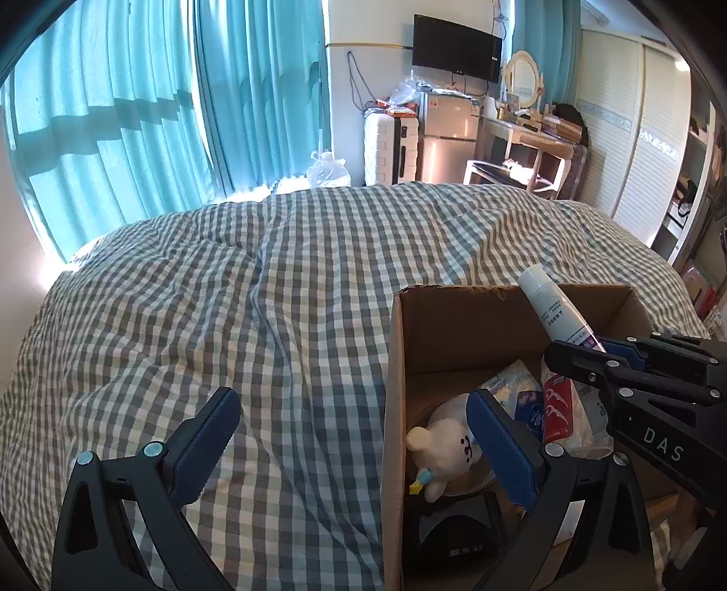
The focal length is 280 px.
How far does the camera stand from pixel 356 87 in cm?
147.9

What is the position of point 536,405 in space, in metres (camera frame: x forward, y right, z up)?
(0.183, 0.150, -0.076)

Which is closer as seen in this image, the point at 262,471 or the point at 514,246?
the point at 262,471

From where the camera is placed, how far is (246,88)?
1.383m

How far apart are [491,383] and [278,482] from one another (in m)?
0.185

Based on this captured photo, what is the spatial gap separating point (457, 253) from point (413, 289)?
8.15 inches

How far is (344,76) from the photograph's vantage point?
4.623 feet

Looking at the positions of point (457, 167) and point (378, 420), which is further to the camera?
point (457, 167)

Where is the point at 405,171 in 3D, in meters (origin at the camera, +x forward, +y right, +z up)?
(1.603, 0.339, 0.894)

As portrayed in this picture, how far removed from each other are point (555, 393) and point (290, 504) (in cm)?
20.5

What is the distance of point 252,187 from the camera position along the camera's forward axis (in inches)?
77.58

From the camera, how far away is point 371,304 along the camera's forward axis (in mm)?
293

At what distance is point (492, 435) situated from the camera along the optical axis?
8.5 cm

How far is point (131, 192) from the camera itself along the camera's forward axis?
0.799 metres

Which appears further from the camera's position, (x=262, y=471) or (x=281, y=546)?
(x=262, y=471)

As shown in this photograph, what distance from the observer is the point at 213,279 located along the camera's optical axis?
309 mm

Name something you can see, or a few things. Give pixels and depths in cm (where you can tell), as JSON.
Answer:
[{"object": "dressing table", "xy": [532, 132]}, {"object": "blue packet", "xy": [527, 400], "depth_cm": 18.8}, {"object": "purple band", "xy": [590, 342]}, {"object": "white suitcase", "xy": [386, 146], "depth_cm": 147.1}, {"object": "checked bedspread", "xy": [227, 296], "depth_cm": 29.2}, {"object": "open cardboard box", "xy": [394, 364]}]

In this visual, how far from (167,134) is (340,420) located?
1.596 meters
